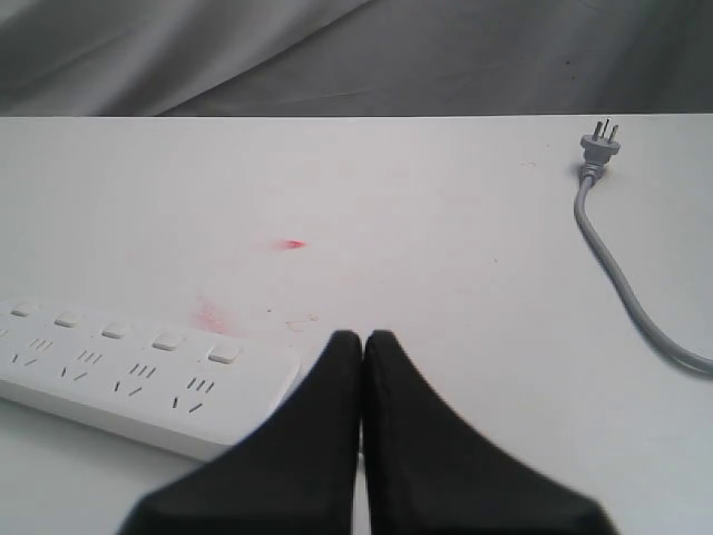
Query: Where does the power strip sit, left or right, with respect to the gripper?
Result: Left.
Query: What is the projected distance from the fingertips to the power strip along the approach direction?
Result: 182 millimetres.
